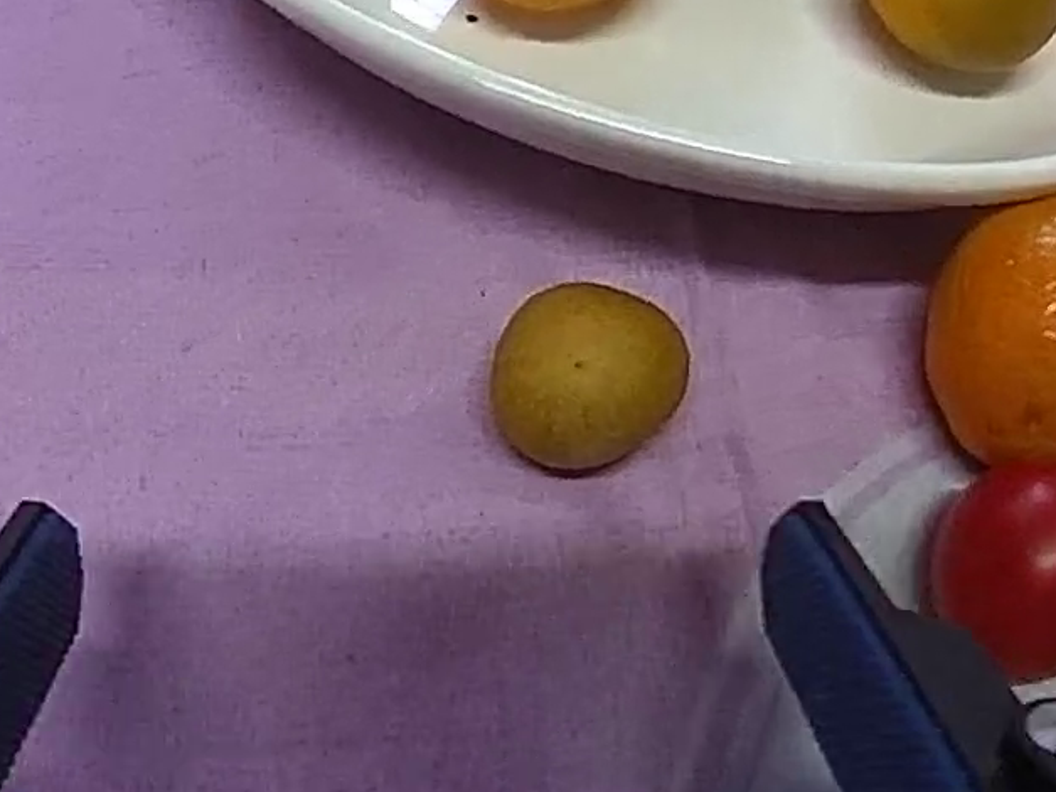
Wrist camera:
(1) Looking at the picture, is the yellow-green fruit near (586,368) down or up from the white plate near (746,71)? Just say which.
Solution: Down
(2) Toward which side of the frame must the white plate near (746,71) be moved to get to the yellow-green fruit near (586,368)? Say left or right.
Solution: Left
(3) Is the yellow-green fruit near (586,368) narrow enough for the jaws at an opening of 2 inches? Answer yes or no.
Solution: Yes
